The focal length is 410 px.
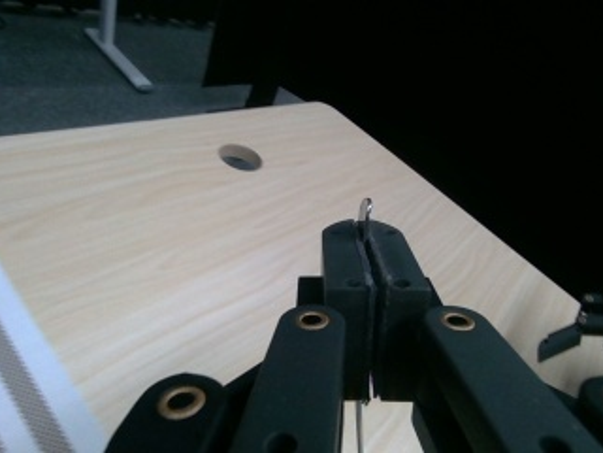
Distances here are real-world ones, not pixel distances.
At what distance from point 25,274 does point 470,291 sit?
15.63 inches

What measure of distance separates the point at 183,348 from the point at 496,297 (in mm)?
339

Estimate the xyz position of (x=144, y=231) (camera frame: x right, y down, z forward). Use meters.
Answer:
(-0.125, 0.004, 0.332)

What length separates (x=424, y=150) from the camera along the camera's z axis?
1291 millimetres

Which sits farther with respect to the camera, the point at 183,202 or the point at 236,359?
the point at 183,202

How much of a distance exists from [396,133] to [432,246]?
0.974m

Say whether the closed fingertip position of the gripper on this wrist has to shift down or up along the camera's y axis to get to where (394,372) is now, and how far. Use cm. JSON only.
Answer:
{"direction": "down", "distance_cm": 2.3}

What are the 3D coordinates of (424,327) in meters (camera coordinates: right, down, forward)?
(0.022, 0.018, 0.070)

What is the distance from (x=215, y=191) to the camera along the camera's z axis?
398 mm

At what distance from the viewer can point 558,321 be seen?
1.473 feet

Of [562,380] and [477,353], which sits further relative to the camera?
[562,380]

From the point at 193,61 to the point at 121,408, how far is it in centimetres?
212.6

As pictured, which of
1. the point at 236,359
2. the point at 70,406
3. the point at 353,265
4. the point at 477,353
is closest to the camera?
the point at 477,353

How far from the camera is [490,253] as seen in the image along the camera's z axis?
504 millimetres

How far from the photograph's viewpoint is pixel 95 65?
68.00 inches

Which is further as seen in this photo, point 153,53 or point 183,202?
point 153,53

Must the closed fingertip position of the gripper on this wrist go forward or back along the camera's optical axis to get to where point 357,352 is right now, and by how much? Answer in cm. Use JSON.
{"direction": "back", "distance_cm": 3.1}

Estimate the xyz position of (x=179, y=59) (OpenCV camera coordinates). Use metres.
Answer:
(-0.602, -0.829, 2.046)

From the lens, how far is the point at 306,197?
44.7 cm

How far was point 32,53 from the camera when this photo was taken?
1.621 metres

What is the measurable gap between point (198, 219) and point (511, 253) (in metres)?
0.402

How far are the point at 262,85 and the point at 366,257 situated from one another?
66.87 inches

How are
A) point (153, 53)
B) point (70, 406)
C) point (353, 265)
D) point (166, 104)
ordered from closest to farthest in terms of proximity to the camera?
1. point (353, 265)
2. point (70, 406)
3. point (166, 104)
4. point (153, 53)

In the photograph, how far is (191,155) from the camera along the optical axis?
426 mm

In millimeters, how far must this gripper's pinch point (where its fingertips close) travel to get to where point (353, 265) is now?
24

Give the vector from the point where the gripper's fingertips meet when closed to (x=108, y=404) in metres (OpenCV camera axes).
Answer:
(-0.124, 0.093, 0.120)

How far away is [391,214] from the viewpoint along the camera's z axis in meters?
0.485
